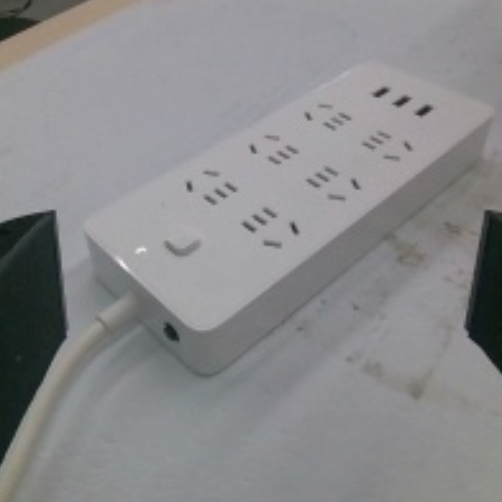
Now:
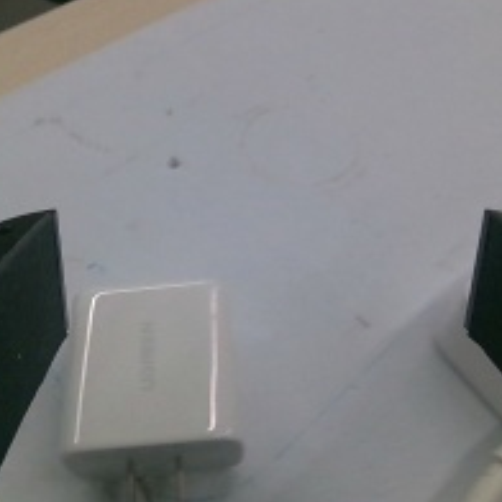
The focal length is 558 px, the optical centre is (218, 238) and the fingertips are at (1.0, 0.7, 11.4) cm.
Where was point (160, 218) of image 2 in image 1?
out of view
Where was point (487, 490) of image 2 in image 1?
[83, 336]
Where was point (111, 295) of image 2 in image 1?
out of view
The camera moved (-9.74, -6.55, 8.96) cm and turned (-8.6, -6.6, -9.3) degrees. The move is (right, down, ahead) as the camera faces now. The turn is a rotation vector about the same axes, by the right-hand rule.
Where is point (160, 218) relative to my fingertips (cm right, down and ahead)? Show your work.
Match in image 1: out of view, so can't triangulate
Estimated depth ~ 21.7 cm
Right of the camera = (x - centre x) * depth / focal length = (160 - 218) * 21.7 / 558 = -2.3 cm
Down from the camera = (y - centre y) * depth / focal length = (218 - 238) * 21.7 / 558 = -0.8 cm
Offset = (right, down, depth) - fingertips = (-2.3, -0.8, 21.7) - (1.0, 0.7, 11.4) = (-3.3, -1.5, 10.3) cm
If I closed now, would that point be between the fingertips? no
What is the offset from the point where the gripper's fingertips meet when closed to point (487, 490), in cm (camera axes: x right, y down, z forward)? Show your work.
Match in image 1: (83, 336)
Lens distortion: small
Corrected for the turn = (83, 336) rotated by (8.6, 6.6, 9.3) degrees = (144, 233)
Shift in x = 144 - 487 = -343 px
Pixels from centre = 144 - 218 = -74 px
Depth = (focal length * move right - pixels from centre * move ahead) / shift = (558 * (-9.74) - (-74) * 8.96) / (-343) = (-5434.92 - (-663.04)) / (-343) = -4771.88 / (-343) = 13.9 cm
Right of the camera = (x - centre x) * depth / focal length = (487 - 218) * 13.9 / 558 = 6.7 cm
Down from the camera = (y - centre y) * depth / focal length = (490 - 238) * 13.9 / 558 = 6.3 cm
Offset = (right, down, depth) - fingertips = (6.7, 6.3, 13.9) - (1.0, 0.7, 11.4) = (5.7, 5.6, 2.5) cm
If I closed now, would that point be between the fingertips? no
